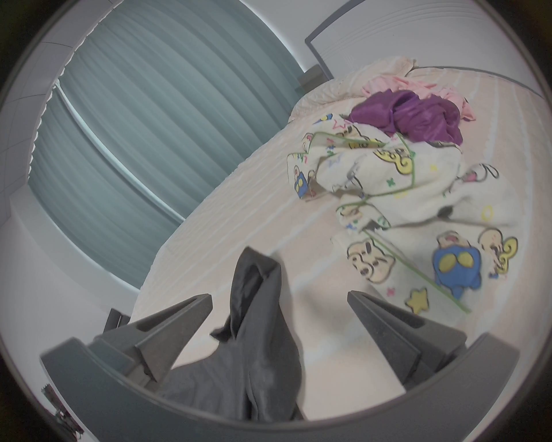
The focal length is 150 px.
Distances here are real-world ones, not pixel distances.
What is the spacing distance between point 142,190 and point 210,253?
133.6cm

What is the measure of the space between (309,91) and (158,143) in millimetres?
1363

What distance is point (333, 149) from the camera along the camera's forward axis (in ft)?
0.544

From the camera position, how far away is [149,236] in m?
1.339

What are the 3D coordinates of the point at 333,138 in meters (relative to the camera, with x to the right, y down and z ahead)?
(0.069, -0.099, 0.157)

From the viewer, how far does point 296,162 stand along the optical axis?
0.218m

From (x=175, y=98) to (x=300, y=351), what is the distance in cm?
154.9

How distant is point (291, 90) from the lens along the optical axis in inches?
41.97

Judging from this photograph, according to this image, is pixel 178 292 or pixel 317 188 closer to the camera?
pixel 317 188

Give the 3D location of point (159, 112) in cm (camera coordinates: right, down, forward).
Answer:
(-94.5, -87.9, 84.0)

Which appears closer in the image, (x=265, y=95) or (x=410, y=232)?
(x=410, y=232)

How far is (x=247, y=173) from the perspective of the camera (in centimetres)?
64.8

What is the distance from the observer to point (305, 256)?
0.610ft

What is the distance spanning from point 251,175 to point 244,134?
80.4 centimetres

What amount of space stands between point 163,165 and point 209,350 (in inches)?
56.20

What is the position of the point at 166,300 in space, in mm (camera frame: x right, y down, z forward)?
(-354, 257, 379)

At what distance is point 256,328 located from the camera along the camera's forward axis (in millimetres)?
134

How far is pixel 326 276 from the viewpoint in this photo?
0.494 ft

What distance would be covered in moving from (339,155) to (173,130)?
138.1cm

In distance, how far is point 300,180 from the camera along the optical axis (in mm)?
220

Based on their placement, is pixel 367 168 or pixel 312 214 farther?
pixel 312 214

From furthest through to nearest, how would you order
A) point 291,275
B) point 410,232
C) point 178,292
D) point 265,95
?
point 265,95, point 178,292, point 291,275, point 410,232

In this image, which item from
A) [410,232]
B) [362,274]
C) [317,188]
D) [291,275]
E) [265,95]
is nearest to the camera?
[410,232]
